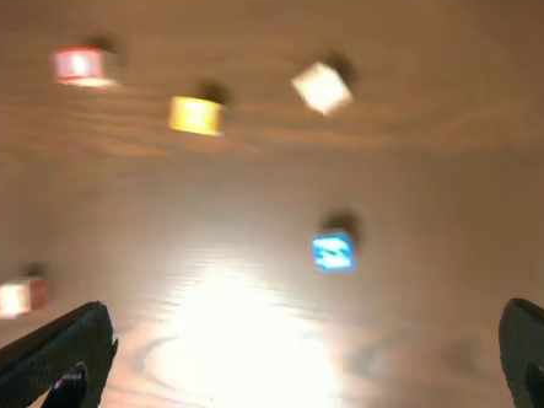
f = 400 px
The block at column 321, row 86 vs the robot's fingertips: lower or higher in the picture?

Higher.

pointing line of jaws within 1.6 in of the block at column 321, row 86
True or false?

True.

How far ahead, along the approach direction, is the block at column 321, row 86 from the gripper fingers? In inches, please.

11.0

